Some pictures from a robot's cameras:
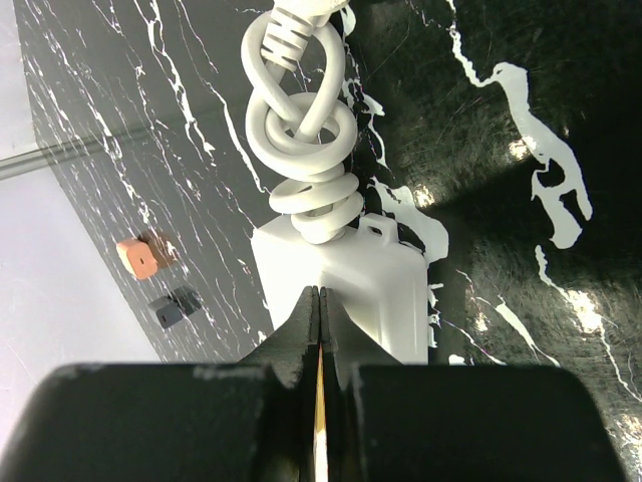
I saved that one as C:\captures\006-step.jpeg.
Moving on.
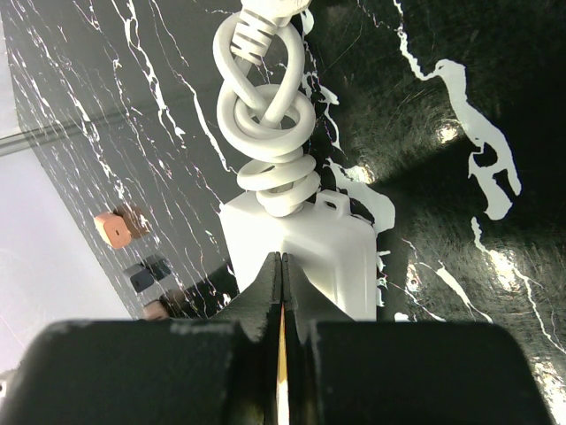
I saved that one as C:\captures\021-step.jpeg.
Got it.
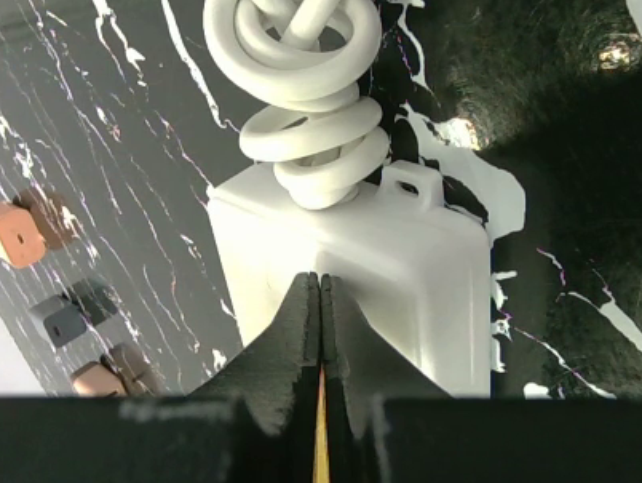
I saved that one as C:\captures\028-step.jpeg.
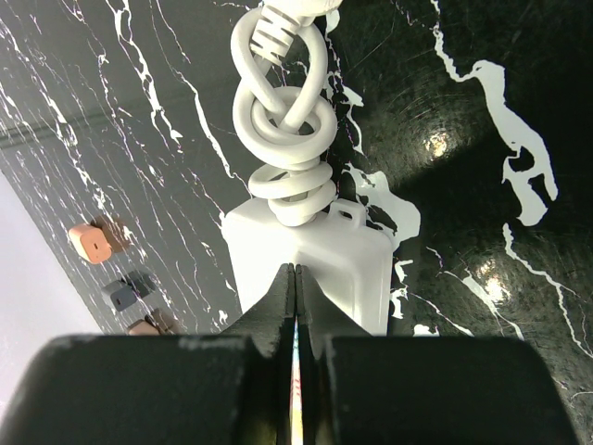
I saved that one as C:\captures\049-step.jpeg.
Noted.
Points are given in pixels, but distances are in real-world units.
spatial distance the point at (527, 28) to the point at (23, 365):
97.8 centimeters.
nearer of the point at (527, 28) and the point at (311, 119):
The point at (527, 28).
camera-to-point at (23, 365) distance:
75.1 centimeters.
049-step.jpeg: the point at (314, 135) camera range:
12.7 centimeters.
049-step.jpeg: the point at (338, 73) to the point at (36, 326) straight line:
90.5 centimeters.
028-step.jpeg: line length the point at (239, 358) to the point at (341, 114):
6.4 centimeters.
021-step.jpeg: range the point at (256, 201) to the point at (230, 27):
7.6 centimeters.
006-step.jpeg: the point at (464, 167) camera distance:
11.9 centimeters.
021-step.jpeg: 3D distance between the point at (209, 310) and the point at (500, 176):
32.4 centimeters.
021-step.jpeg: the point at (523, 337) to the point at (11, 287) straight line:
95.6 centimeters.
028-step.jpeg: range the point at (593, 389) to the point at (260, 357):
9.3 centimeters.
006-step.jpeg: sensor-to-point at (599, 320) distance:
10.9 centimeters.
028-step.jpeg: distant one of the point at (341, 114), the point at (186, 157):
The point at (186, 157).
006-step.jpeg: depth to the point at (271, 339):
9.4 centimeters.
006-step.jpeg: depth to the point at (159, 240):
42.1 centimeters.
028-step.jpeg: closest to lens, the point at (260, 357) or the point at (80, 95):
The point at (260, 357).
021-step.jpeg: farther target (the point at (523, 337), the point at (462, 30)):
The point at (523, 337).
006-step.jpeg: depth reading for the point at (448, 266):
14.2 centimeters.
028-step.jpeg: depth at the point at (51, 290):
53.2 centimeters.
